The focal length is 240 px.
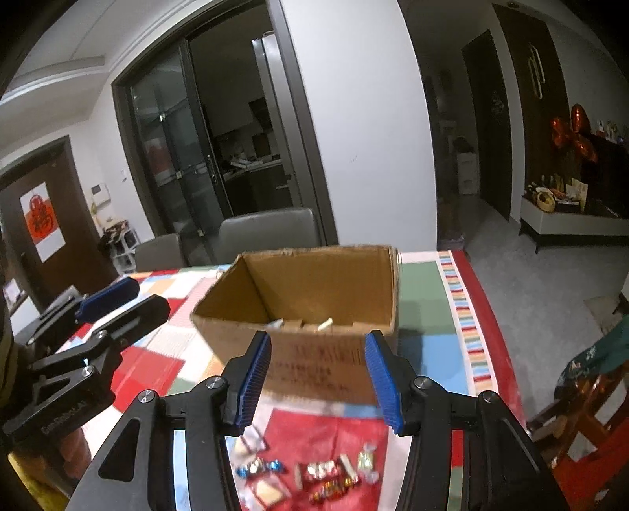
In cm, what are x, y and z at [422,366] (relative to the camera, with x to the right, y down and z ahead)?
(14.8, 13.4, 30.2)

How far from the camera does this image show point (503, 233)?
181.9cm

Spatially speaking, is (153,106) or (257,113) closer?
(153,106)

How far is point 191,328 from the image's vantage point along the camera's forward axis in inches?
19.19

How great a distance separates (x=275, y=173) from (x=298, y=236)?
2.905m

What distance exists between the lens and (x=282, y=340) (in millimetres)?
220

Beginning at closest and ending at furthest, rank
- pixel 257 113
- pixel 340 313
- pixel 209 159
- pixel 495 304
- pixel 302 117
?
pixel 340 313, pixel 302 117, pixel 495 304, pixel 209 159, pixel 257 113

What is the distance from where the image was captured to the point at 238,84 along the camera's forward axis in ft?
8.640

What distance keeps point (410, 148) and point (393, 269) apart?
1079 millimetres

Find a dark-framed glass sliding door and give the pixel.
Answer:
(177, 164)

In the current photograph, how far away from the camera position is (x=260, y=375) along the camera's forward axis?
0.314 feet

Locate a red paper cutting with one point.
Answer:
[39,223]

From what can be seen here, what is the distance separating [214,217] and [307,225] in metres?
1.295

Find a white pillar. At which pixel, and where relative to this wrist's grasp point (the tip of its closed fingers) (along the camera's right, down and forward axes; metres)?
[354, 117], offset (0.181, -0.803, 0.903)

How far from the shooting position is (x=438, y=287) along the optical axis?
0.428 m

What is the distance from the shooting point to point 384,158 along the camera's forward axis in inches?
44.10

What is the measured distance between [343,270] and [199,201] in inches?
66.20

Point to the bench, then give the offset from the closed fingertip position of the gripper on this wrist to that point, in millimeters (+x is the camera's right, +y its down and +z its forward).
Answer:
(429, 299), offset (203, 16, 282)

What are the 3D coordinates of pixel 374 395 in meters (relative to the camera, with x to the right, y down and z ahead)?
(0.065, 0.142, 0.246)

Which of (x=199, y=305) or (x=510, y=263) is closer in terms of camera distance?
(x=199, y=305)

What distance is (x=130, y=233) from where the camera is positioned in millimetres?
1761

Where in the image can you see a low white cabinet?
(574,223)
